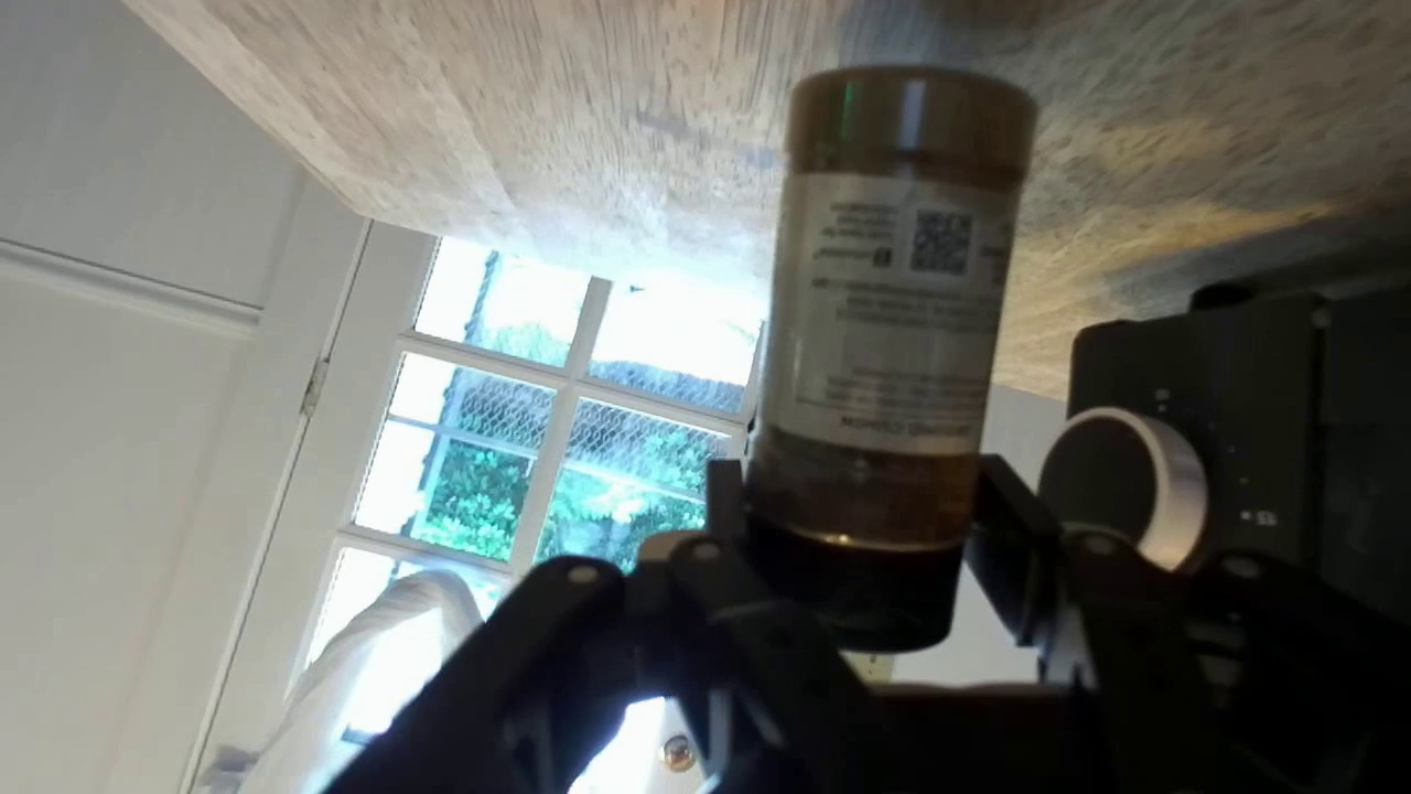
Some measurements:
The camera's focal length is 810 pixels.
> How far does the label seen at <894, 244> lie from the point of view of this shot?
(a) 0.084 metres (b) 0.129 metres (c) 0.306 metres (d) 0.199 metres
b
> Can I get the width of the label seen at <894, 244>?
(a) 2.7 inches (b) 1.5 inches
b
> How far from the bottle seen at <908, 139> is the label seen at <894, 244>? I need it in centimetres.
1.6 centimetres
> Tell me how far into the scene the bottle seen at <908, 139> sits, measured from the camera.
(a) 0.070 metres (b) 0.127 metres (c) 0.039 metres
b
